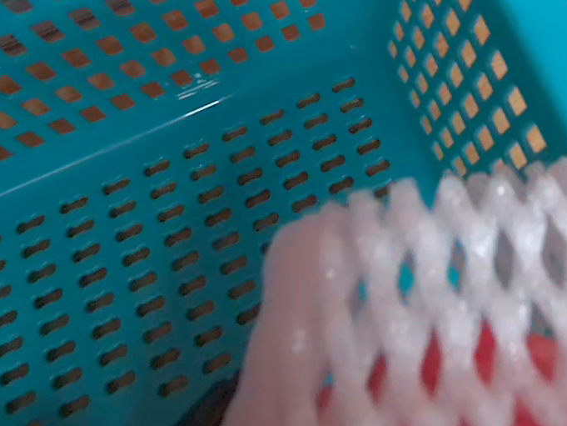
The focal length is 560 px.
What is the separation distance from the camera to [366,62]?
230 millimetres

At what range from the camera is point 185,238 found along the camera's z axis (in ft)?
0.794

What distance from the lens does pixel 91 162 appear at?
250 millimetres

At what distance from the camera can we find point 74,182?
251 millimetres

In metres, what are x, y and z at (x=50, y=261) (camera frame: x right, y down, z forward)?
(-0.078, 0.013, 0.250)

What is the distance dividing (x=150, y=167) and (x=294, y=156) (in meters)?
0.054

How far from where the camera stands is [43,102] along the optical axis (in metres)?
0.221

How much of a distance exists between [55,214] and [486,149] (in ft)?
0.541

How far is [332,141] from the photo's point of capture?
23.4cm

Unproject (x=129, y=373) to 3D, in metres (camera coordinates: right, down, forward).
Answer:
(-0.048, 0.049, 0.238)

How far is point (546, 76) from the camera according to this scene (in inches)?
4.65

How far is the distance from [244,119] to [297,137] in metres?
0.022

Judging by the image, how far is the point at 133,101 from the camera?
9.15 inches

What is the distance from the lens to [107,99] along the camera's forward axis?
22.8 cm

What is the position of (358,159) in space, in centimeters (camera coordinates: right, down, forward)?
(3.0, -1.9, 22.8)
